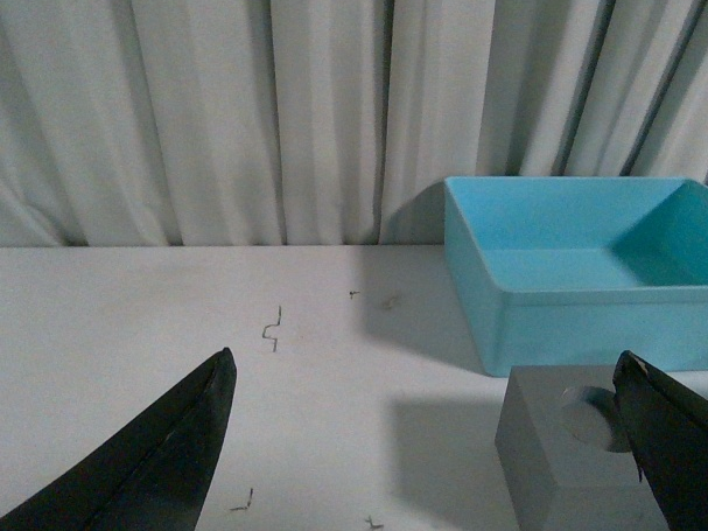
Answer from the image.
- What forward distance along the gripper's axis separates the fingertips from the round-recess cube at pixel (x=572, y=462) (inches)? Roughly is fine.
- Counting only the direction the gripper points, the round-recess cube at pixel (x=572, y=462) is ahead of the jaw tips by 3 in.
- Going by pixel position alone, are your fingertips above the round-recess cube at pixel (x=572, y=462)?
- Yes.
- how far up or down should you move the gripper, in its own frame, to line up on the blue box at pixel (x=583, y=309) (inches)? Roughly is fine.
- The up/down move of the end effector in its own frame that lines it up with the blue box at pixel (x=583, y=309) is 6 in down.
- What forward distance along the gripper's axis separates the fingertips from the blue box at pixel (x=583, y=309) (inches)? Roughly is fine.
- Counting only the direction the gripper points, the blue box at pixel (x=583, y=309) is ahead of the jaw tips by 9 in.
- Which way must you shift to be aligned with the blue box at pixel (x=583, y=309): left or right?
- The blue box at pixel (x=583, y=309) lies to the gripper's right.
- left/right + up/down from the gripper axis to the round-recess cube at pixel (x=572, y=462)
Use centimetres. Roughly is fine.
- The sideways and vertical offset from the gripper's axis to the round-recess cube at pixel (x=572, y=462) is 10 cm to the right and 16 cm down.
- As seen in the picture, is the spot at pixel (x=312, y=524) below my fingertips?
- Yes.
